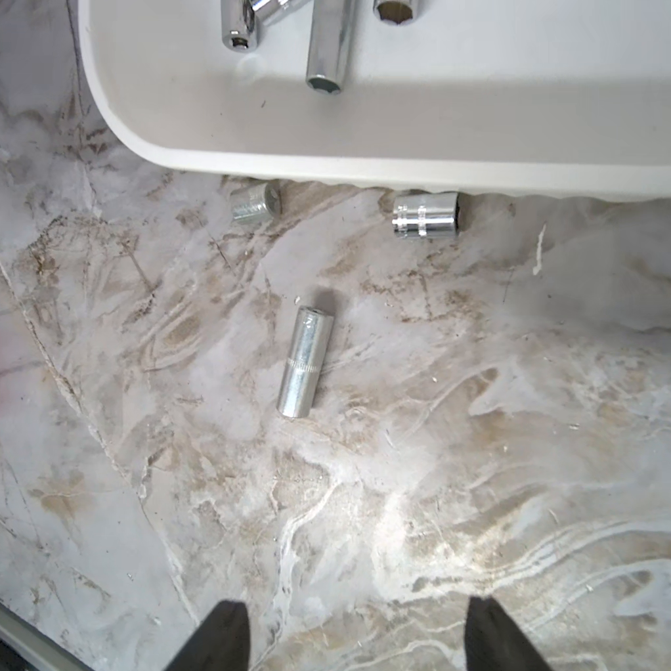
If the photo were cut vertically halfway between the long socket seen at (304, 360) and the stubby socket seen at (426, 214), would the long socket seen at (304, 360) be on the left or right piece? Left.
Which way does the long socket seen at (304, 360) slide in the picture if it's pulled away from the stubby socket seen at (426, 214), left or right? Left.
